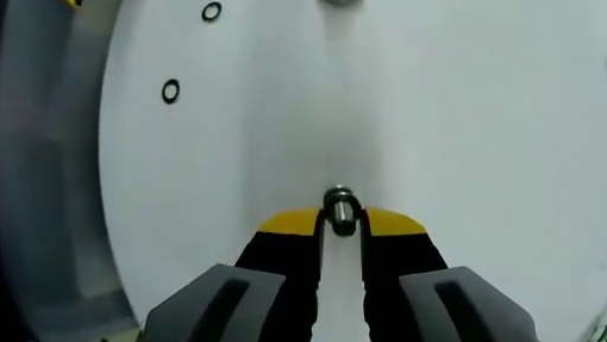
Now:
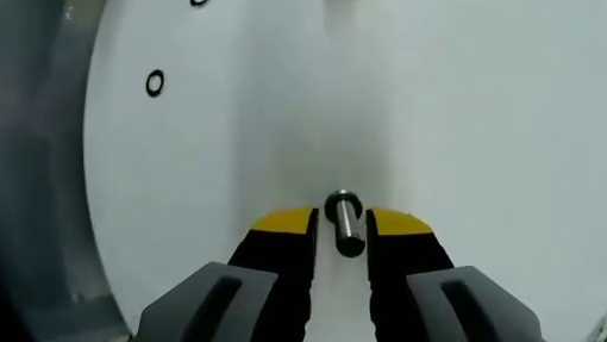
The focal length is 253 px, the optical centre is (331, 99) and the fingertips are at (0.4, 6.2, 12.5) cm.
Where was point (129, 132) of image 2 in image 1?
[145, 136]
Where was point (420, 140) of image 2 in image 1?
[411, 145]
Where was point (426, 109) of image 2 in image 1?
[417, 117]
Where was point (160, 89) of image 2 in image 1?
[175, 97]
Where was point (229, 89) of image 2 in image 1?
[238, 100]
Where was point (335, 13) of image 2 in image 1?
[333, 30]
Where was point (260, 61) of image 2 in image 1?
[266, 74]
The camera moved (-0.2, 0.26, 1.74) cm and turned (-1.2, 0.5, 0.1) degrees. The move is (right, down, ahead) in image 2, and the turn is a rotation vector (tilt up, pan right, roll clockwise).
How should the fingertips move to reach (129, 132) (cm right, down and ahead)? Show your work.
Match in image 1: (145, 136)
Lens distortion: too large to triangulate
Estimated depth ≈ 13.6 cm
Right of the camera ≈ -14.3 cm
Down from the camera ≈ 2.3 cm
From the fingertips = (right, down, depth) − fingertips = (-14.3, 2.3, 13.6) − (0.4, 6.2, 12.5) = (-14.7, -3.9, 1.1) cm
Is that point where the fingertips would close? no
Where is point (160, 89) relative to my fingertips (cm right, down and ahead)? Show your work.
Match in image 1: (175, 97)
Lens distortion: too large to triangulate
Estimated depth ≈ 14.1 cm
Right of the camera ≈ -11.4 cm
Down from the camera ≈ -0.7 cm
From the fingertips = (right, down, depth) − fingertips = (-11.4, -0.7, 14.1) − (0.4, 6.2, 12.5) = (-11.8, -6.9, 1.6) cm
Is that point where the fingertips would close? no
